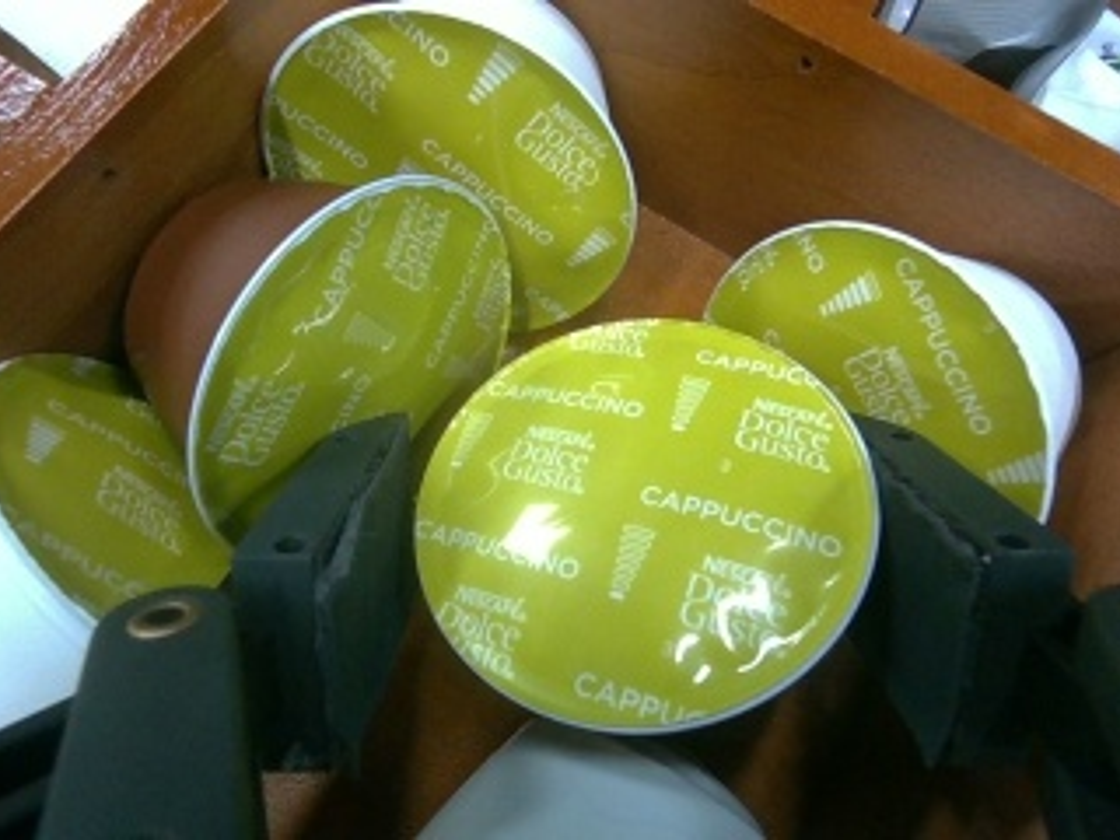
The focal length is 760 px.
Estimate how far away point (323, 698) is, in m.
0.07
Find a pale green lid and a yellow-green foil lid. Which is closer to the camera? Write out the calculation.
Pale green lid: at (848, 295), depth: about 9.5 cm
Yellow-green foil lid: at (649, 516), depth: about 7.3 cm
Compare the depths: 7.3 < 9.5
Closer to the camera: yellow-green foil lid
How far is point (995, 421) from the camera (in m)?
0.09
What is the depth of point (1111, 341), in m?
0.10
